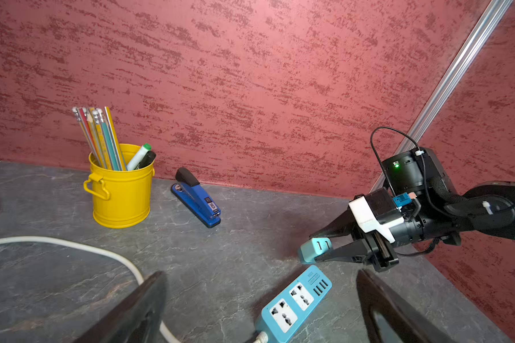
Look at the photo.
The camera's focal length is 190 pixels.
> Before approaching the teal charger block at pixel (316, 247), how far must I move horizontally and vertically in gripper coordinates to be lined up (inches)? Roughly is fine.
3 in right / 6 in down.
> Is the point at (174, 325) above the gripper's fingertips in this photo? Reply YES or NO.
NO.
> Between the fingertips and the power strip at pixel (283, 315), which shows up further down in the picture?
The power strip at pixel (283, 315).
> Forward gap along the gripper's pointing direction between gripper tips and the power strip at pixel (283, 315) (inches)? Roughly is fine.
4 in.
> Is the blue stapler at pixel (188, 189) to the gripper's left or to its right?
Left.
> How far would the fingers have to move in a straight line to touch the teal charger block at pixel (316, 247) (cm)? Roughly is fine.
23 cm.
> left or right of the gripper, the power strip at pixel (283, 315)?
Right.
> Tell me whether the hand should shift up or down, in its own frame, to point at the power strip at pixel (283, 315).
Down.
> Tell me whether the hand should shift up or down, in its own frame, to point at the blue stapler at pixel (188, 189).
Down.
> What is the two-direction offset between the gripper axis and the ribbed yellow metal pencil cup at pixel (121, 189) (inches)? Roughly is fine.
9 in left / 3 in down.
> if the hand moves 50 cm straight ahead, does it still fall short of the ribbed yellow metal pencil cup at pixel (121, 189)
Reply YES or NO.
NO.
